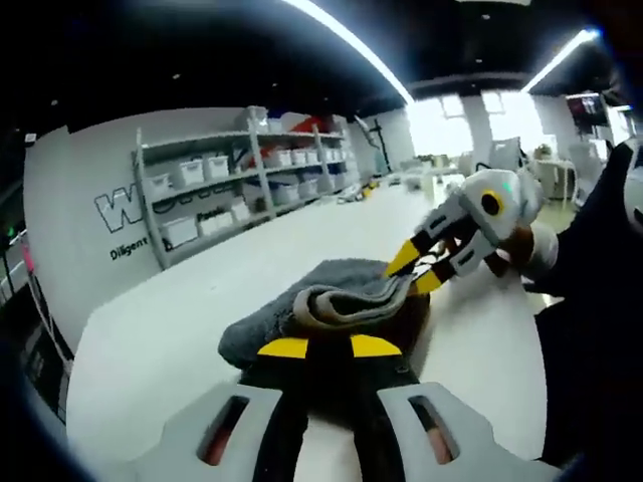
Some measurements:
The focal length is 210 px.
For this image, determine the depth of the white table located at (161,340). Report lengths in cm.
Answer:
25.9 centimetres
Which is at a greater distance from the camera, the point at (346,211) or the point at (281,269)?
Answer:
the point at (346,211)
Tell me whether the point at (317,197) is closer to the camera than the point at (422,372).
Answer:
no
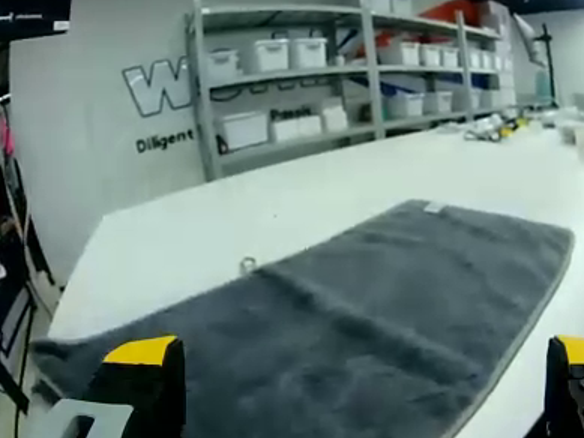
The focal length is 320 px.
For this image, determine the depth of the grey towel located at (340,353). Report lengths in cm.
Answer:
27.0 centimetres
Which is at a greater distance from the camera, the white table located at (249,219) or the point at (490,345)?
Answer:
the white table located at (249,219)
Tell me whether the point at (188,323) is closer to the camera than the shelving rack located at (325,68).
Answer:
yes
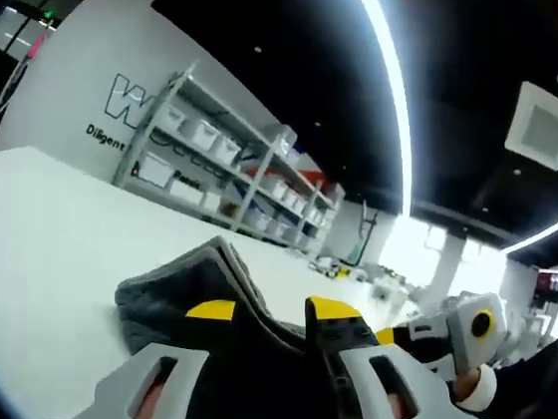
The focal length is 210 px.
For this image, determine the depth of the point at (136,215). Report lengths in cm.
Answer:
48.0 centimetres
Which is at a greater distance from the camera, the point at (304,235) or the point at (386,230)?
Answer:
the point at (386,230)
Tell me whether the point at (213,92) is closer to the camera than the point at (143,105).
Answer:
no
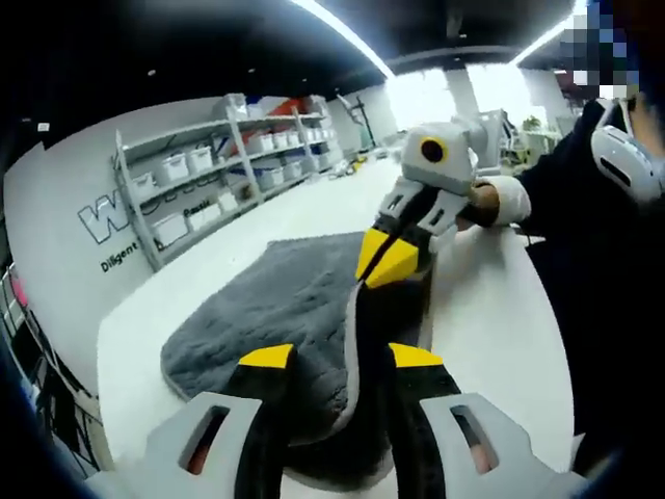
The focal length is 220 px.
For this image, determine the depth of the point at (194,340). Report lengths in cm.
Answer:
23.0 centimetres
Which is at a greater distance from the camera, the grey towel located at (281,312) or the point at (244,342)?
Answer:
the grey towel located at (281,312)
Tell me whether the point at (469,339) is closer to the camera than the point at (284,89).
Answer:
yes
